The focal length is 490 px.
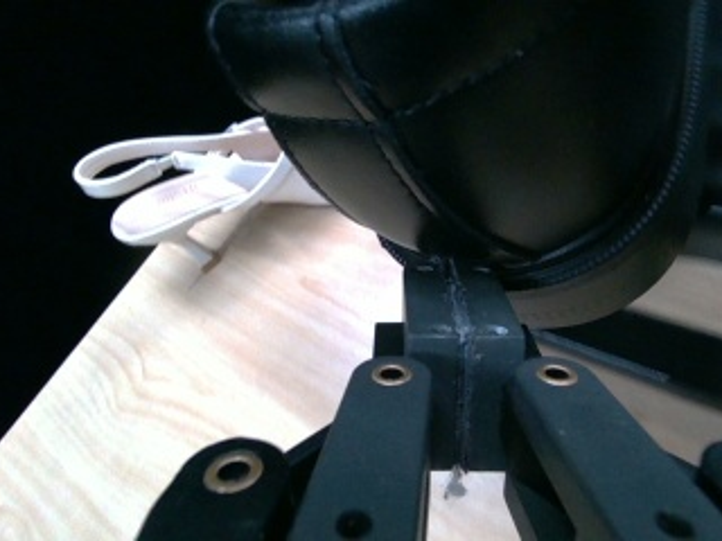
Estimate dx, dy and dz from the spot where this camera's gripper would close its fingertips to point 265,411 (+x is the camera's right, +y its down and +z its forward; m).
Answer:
(-0.074, 0.075, 0.179)

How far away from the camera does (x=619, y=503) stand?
4.7 cm

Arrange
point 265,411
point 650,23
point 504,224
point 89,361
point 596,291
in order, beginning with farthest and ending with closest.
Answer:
point 89,361, point 265,411, point 596,291, point 504,224, point 650,23

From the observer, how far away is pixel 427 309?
86 mm

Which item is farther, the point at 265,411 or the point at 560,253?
the point at 265,411

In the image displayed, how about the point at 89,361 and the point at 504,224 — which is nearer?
the point at 504,224

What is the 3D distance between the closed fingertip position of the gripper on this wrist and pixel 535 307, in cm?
2.7

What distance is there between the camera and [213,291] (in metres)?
0.366

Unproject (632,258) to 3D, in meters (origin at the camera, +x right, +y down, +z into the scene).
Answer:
(0.059, -0.003, 0.102)

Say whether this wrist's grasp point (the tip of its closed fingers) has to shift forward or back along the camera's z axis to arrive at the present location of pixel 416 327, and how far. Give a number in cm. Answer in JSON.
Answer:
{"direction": "back", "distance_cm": 3.0}

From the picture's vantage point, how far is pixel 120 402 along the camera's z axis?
1.140ft

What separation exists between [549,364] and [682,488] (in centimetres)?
2.8

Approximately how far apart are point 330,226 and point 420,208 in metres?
0.264

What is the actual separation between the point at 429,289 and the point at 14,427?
410mm

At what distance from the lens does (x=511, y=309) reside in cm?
8.5

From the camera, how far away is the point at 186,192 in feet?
1.113

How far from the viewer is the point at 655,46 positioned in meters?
0.071

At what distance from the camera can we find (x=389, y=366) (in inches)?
2.94

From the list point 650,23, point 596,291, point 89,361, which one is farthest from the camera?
point 89,361

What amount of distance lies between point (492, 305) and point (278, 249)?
286 millimetres

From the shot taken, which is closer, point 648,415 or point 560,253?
point 560,253

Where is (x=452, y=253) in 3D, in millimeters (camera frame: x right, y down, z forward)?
(20, -4, 103)

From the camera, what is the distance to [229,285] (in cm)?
36.2

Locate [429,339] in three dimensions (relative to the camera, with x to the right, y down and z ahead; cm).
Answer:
(1.1, 1.1, 7.9)

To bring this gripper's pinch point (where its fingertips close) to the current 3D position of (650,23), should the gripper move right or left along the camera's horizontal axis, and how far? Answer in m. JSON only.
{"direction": "right", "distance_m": 0.024}

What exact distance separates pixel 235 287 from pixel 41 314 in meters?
0.219

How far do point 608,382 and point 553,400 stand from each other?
17.4 cm
